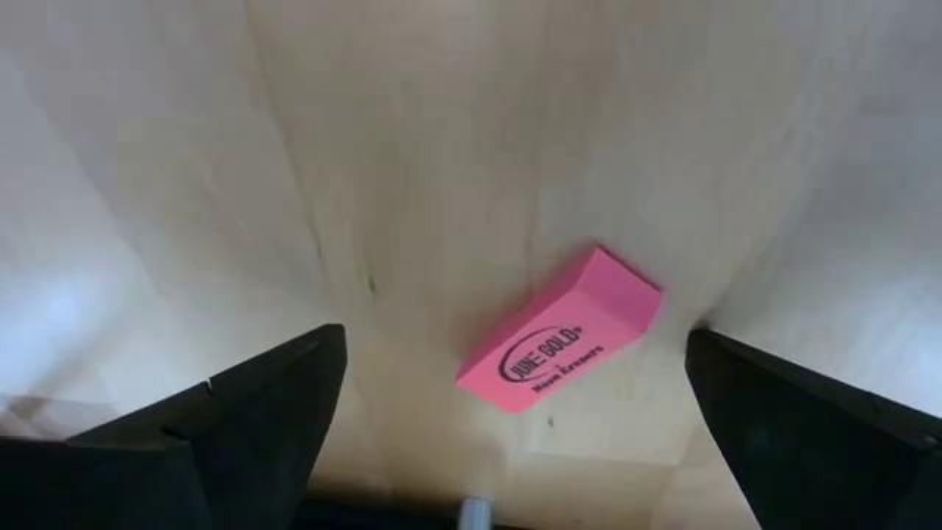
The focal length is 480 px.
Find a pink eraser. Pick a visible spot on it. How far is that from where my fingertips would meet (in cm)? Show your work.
Where the fingertips would meet: pixel (519, 353), depth ≈ 11.0 cm
Pink eraser: pixel (560, 342), depth ≈ 10.4 cm
Forward = object depth - fingertip depth = 10.4 - 11.0 = -0.6 cm
Right of the fingertips ≈ 0.8 cm
Down from the fingertips ≈ -0.3 cm
Distance = √(forward² + right² + down²) = √((-0.6)² + 0.8² + (-0.3)²) = 1.0 cm
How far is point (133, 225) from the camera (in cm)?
10.6
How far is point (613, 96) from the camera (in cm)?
7.5
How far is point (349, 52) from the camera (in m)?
0.076
